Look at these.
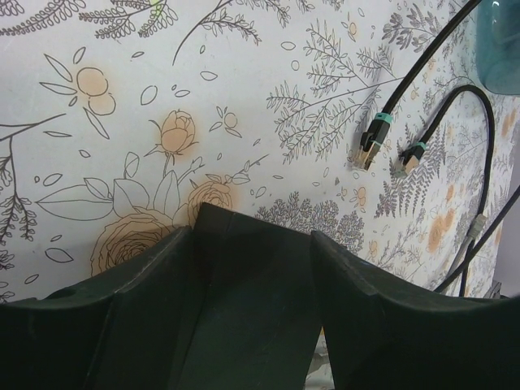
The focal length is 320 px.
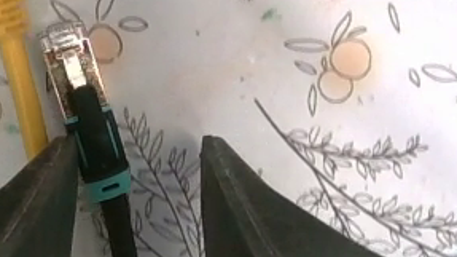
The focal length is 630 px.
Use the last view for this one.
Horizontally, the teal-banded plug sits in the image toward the left.
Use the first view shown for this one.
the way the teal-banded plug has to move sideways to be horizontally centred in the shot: left.
